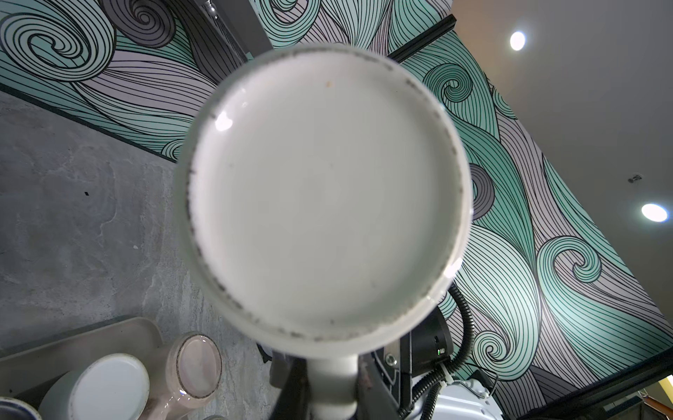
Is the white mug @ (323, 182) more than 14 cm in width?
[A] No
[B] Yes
[A]
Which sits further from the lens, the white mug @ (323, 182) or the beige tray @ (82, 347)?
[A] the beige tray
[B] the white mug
[A]
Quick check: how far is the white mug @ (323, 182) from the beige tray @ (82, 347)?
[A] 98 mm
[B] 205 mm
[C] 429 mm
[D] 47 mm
[C]
